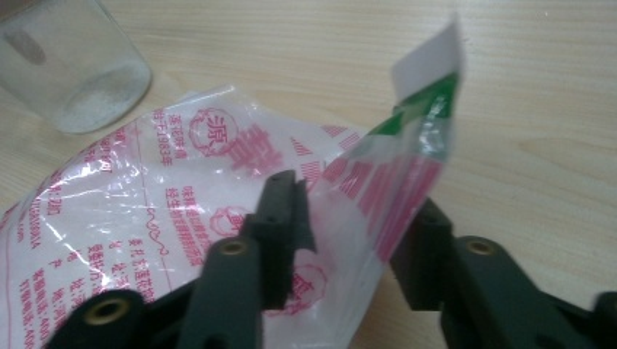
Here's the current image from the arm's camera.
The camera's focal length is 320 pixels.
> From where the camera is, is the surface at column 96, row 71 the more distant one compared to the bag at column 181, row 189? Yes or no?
Yes
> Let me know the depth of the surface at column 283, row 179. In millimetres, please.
About 96 millimetres.
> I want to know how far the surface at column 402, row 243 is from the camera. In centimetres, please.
It's roughly 8.3 centimetres from the lens.
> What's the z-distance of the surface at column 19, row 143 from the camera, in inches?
Close to 9.2 inches.
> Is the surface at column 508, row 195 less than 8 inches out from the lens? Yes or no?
Yes
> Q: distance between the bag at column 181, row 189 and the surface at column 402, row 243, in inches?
About 4.7 inches apart.
